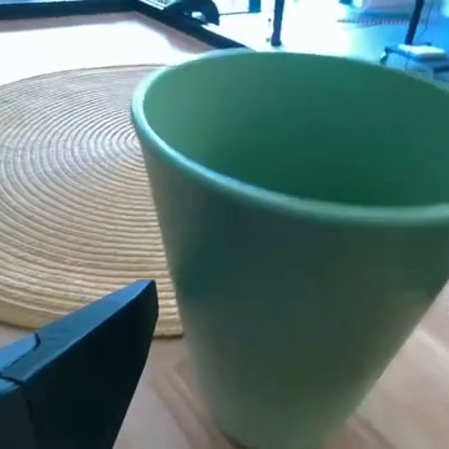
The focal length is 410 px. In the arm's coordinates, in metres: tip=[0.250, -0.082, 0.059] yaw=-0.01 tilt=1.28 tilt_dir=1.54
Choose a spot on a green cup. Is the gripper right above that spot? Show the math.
Green cup: pixel (322, 225)
Spot straight below the gripper: (290, 429)
Error right in the image ≈ -0.005 m, ignoring height (the point only appears right of the landing spot because of the viewpoint)
Error up in the image ≈ -0.026 m, ignoring height (the point only appears above the landing spot because of the viewpoint)
Image right, in the arm's axes = (cos(yaw), sin(yaw)) = (cos(-0.01), sin(-0.01)) = (1.000, -0.010)
Image up, in the arm's axes = (-sin(yaw), cos(yaw)) = (0.010, 1.000)
Move = error right × image right + error up × image up = -0.005 × (1.000, -0.010) + (-0.026) × (0.010, 1.000) = (-0.005, -0.026) m
New position = tip + move = (0.250, -0.082) + (-0.005, -0.026) = (0.245, -0.108) m
Distance to move = √((-0.005)² + (-0.026)²) = 0.026 m
Lined up (within 0.02 m)? 0.026 ≥ 0.02, so no
